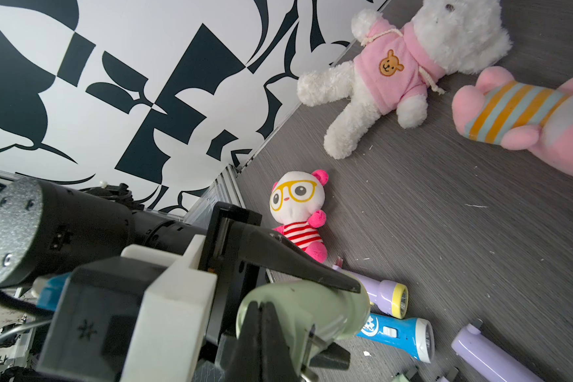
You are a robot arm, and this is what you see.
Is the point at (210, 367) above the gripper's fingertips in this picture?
no
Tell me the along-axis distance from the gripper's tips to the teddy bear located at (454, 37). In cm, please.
32.2 centimetres
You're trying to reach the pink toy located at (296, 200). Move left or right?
right
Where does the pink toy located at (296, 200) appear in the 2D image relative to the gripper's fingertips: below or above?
above
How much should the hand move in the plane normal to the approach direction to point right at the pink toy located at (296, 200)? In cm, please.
right by 5.7 centimetres, down by 13.4 centimetres
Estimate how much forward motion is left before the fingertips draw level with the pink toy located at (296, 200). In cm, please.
32.4 centimetres
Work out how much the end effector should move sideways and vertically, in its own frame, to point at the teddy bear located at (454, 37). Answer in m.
right by 0.274 metres, up by 0.126 metres
